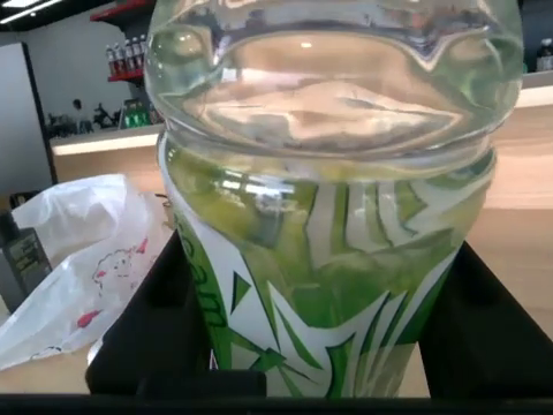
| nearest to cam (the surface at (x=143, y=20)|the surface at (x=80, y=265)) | The surface at (x=80, y=265). |
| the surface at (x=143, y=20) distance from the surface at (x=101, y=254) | 223.0 cm. |
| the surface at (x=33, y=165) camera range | 77.6 cm. |
